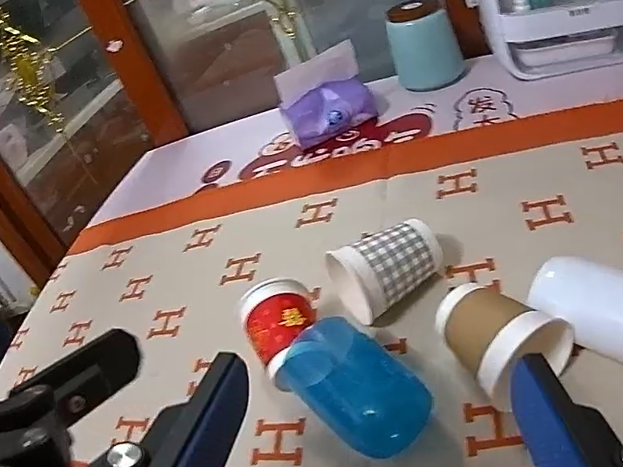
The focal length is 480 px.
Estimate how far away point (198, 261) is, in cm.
57.9
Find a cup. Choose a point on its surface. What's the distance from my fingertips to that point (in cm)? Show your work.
Where the fingertips would meet: pixel (382, 365), depth ≈ 12.9 cm
Cup: pixel (483, 325), depth ≈ 30.9 cm
Forward = object depth − fingertip depth = 30.9 − 12.9 = 18.0 cm
Right of the fingertips ≈ 6.9 cm
Down from the fingertips ≈ 2.4 cm
Straight-line distance = √(forward² + right² + down²) = √(18.0² + 6.9² + 2.4²) = 19.4 cm
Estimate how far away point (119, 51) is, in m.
0.828
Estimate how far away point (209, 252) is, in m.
0.584
